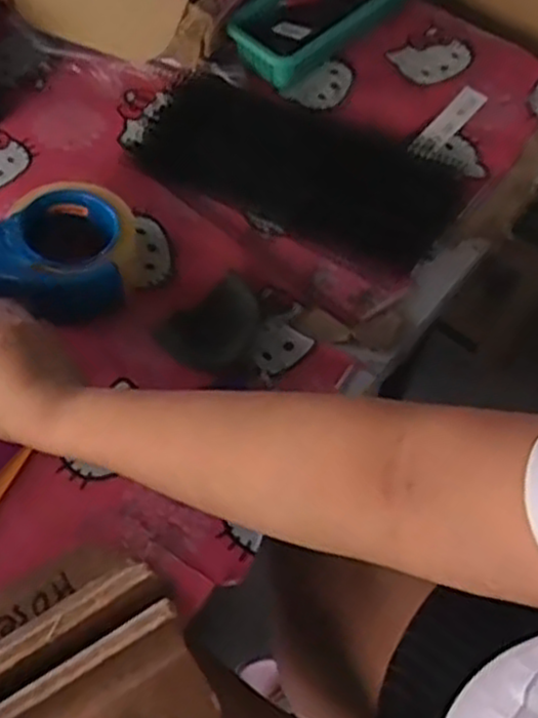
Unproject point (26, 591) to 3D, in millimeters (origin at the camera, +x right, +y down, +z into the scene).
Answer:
(-166, 158, 527)

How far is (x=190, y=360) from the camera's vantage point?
623mm

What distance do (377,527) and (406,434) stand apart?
1.98 inches

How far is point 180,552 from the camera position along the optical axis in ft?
1.830

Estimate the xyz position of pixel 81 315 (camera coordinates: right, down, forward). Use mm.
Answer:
(-153, -35, 632)

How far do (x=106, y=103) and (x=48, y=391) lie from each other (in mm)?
383

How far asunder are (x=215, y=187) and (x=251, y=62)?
0.140m

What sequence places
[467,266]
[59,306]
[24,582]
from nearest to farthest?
[24,582] < [59,306] < [467,266]

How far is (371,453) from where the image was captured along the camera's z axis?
408 mm

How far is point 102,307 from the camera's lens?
0.630m

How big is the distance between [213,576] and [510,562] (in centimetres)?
25.8

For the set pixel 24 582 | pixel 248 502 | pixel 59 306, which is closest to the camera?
pixel 248 502

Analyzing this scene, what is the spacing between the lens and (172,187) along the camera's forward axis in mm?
709

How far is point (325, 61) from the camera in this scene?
2.598ft

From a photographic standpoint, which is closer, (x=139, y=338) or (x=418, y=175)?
(x=139, y=338)

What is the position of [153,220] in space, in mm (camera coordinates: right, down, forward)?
(-103, -123, 694)

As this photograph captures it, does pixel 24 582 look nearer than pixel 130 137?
Yes

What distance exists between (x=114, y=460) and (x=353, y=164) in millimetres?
377

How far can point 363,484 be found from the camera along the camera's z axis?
40.8 centimetres

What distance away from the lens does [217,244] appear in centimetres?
68.1

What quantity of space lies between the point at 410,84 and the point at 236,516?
52.4 centimetres

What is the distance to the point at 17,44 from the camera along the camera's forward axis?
77.7 centimetres

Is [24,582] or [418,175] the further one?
[418,175]
